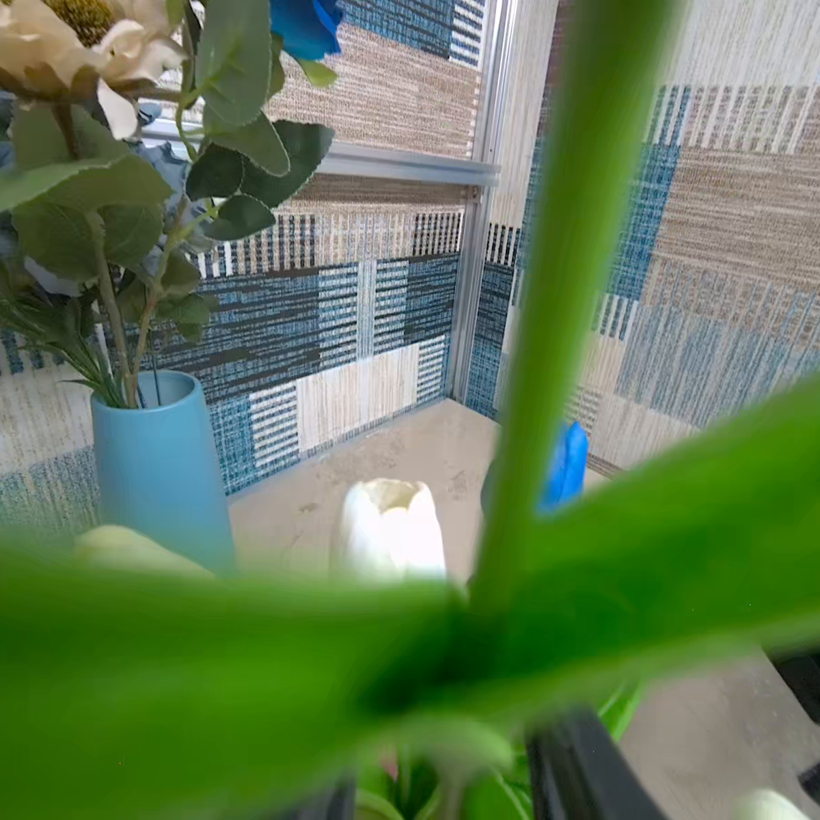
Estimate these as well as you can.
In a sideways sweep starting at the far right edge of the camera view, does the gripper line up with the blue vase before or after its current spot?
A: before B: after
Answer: B
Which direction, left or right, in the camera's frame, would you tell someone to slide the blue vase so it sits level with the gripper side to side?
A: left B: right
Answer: B
